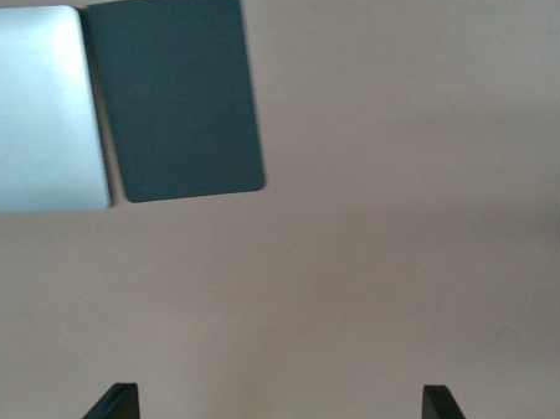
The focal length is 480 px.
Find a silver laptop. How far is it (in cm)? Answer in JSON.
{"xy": [4, 135], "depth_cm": 51.5}
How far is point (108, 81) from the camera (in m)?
0.500
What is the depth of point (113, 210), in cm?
54.5
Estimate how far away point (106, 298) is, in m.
0.581
